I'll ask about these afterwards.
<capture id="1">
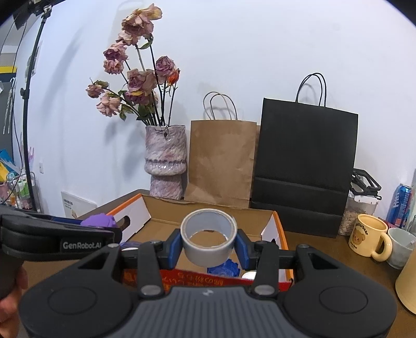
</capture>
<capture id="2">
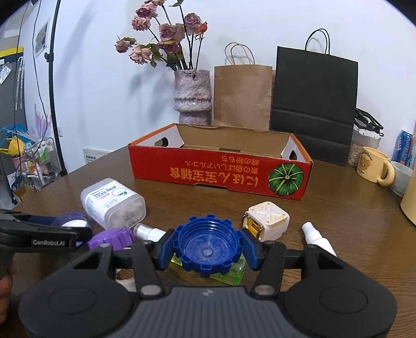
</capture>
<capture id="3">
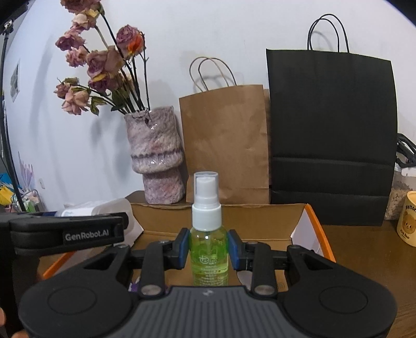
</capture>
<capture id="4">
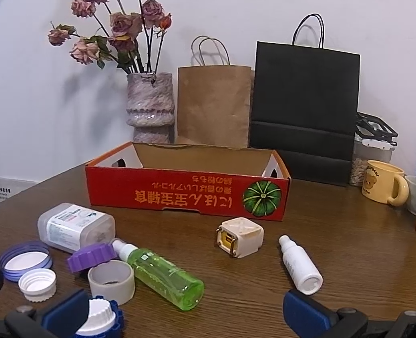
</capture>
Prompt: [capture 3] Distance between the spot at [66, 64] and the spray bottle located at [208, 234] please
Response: The distance from the spot at [66, 64] to the spray bottle located at [208, 234] is 991 mm.

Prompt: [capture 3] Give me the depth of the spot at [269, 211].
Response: Relative to the camera, the spot at [269, 211] sits at a depth of 292 mm.

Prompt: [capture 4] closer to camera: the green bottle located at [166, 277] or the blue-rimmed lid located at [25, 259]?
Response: Of the green bottle located at [166, 277] and the blue-rimmed lid located at [25, 259], the camera is closer to the green bottle.

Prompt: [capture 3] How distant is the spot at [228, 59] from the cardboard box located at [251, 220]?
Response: The 3D distance between the cardboard box located at [251, 220] and the spot at [228, 59] comes to 365 mm.

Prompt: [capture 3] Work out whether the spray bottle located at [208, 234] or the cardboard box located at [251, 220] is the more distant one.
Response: Between the spray bottle located at [208, 234] and the cardboard box located at [251, 220], the more distant from the lens is the cardboard box.

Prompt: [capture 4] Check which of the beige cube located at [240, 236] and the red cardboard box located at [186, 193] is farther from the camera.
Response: Comparing the beige cube located at [240, 236] with the red cardboard box located at [186, 193], the object at greater depth is the red cardboard box.

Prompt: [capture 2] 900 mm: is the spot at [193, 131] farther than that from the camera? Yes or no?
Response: No.

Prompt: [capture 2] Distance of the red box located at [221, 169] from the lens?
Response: The camera sees the red box located at [221, 169] at a depth of 317 mm.

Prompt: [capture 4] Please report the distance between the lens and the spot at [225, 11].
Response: The spot at [225, 11] sits 766 mm from the camera.

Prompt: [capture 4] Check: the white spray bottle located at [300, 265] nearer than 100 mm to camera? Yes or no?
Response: No.

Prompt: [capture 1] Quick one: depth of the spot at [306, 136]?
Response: The spot at [306, 136] sits 409 mm from the camera.

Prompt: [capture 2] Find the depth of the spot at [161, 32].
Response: The spot at [161, 32] appears at a camera distance of 419 mm.

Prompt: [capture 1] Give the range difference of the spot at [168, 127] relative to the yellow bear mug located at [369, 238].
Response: Along the depth axis, the spot at [168, 127] lies beyond the yellow bear mug located at [369, 238] by 192 mm.

